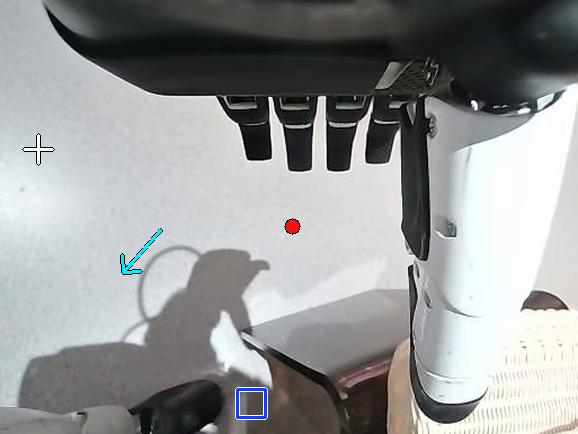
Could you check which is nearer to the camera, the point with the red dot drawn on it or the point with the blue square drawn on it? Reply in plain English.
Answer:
When the point with the red dot drawn on it and the point with the blue square drawn on it are compared by distance to the camera, the closer is the point with the blue square drawn on it.
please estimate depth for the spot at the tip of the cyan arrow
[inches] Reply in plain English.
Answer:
Measured from the camera, the spot at the tip of the cyan arrow is 23.2 inches away.
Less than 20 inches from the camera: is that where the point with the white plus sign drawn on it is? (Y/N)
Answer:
N
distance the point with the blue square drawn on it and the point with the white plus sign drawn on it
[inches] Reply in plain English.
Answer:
The Euclidean distance from the point with the blue square drawn on it to the point with the white plus sign drawn on it measures 20.4 inches.
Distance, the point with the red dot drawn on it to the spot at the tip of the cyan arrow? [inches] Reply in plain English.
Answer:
The spot at the tip of the cyan arrow lies at a distance from the point with the red dot drawn on it of about 11.0 inches.
